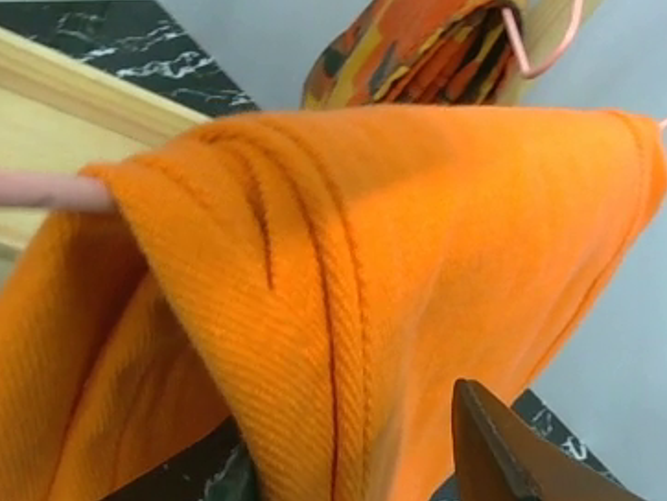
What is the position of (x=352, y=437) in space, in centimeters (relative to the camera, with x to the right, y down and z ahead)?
(0.3, 3.1, 11.9)

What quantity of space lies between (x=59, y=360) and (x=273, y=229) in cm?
4.2

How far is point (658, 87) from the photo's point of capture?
0.61 metres

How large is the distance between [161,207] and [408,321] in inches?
2.04

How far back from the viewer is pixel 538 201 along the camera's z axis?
191 mm

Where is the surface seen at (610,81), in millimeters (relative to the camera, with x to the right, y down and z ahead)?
(247, -149, 637)

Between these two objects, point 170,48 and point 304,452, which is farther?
point 170,48

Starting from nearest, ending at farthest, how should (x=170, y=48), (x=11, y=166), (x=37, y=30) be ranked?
(x=11, y=166) → (x=37, y=30) → (x=170, y=48)

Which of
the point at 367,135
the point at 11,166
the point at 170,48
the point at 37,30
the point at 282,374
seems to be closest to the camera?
the point at 282,374

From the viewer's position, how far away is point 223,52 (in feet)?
2.90

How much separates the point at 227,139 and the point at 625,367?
674 millimetres

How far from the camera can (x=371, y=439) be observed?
4.88 inches

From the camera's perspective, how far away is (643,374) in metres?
0.70

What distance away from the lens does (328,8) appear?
2.559ft

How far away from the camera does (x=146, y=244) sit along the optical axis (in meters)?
0.11

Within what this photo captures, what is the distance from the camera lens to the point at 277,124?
130mm

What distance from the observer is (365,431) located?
0.12 meters

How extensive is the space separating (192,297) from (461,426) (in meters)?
0.06

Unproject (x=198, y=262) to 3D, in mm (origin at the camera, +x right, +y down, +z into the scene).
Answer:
(-20, 2, 107)

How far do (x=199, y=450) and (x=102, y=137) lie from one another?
24.79 inches

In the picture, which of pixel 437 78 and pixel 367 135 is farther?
pixel 437 78

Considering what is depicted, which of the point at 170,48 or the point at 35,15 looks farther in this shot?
the point at 170,48

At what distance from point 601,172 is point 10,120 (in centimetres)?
55.6
